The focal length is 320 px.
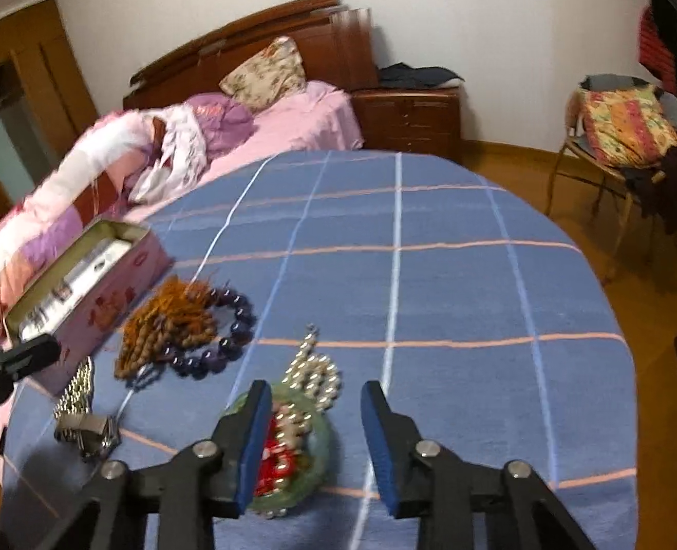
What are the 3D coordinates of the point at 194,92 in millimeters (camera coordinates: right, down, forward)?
(-914, -1258, 1694)

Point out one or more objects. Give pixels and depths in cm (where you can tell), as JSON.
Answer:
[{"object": "blue checked tablecloth", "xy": [449, 287], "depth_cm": 20.9}, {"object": "silver metal watch band", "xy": [82, 411]}]

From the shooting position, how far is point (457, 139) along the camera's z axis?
135.4cm

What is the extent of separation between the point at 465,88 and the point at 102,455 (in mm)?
2022

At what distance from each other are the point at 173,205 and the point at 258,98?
125.8 centimetres

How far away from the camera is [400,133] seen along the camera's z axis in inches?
56.95

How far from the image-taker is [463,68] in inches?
55.16

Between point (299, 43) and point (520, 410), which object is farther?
point (299, 43)

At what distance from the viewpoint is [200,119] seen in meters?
1.00

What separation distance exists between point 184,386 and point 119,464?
149 millimetres

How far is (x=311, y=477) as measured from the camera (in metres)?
0.12

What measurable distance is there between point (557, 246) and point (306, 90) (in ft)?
5.00

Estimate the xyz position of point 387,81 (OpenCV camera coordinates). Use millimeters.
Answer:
(270, -1013, 1403)

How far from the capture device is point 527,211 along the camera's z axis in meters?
0.25

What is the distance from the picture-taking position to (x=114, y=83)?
75.31 inches

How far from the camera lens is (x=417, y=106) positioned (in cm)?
131.7

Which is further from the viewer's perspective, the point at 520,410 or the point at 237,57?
the point at 237,57

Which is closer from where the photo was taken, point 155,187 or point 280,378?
point 280,378
